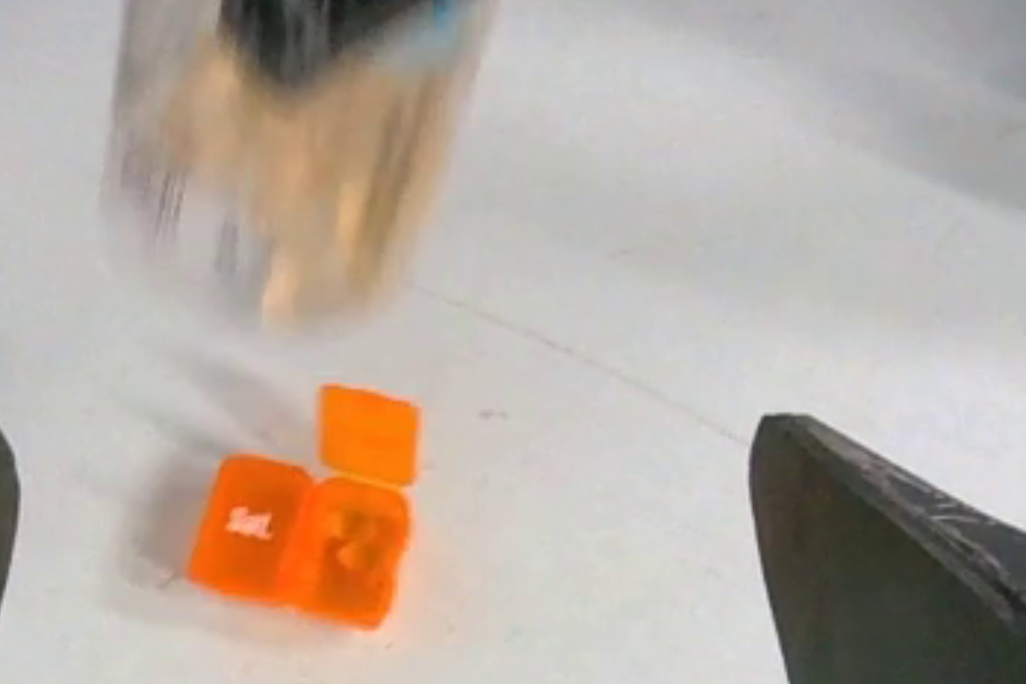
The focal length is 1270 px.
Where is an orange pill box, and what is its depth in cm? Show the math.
Position in the image: (305, 538)
Edge pixels: (219, 474), (408, 520)
Apparent span = sqrt((408 - 219)^2 + (520 - 474)^2) = 195 px
Real span: about 5.6 cm
Distance = focal length * real span / apparent span = 1270 * 5.6 / 195 = 36.5 cm
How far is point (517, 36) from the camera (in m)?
0.46
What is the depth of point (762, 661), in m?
0.36
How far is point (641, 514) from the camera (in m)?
0.38
